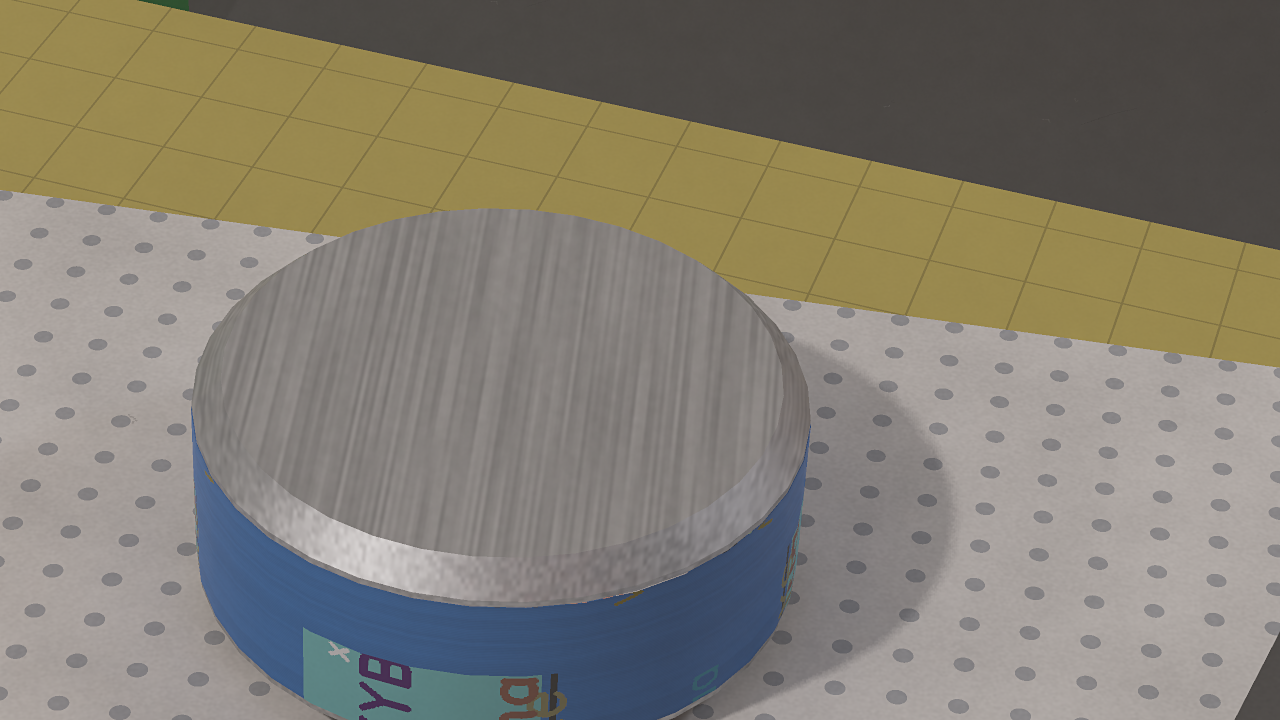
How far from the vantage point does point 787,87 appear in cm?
181.2

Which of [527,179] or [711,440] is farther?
[527,179]

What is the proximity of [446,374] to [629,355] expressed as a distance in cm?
2.6

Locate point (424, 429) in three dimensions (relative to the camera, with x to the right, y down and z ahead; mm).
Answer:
(-29, 9, 467)

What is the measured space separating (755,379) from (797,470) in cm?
1.6

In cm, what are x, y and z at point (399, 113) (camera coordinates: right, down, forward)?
(-4.1, -4.2, 59.1)

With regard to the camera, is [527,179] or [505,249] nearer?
[505,249]

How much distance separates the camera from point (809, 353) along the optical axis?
0.542 metres

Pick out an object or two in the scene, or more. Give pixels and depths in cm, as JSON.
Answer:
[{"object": "can", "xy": [498, 473], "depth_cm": 46.1}]

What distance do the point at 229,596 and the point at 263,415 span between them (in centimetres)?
2.6

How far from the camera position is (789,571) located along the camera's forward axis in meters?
0.484

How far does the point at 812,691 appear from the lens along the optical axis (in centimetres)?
48.2

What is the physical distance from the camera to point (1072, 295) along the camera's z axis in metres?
0.560

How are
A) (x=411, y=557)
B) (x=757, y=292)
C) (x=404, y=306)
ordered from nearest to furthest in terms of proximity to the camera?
(x=411, y=557)
(x=404, y=306)
(x=757, y=292)

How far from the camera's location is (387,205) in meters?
0.570

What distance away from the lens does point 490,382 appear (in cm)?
47.6

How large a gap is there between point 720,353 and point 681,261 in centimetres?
2.2

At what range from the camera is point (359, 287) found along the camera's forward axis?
49.1 centimetres
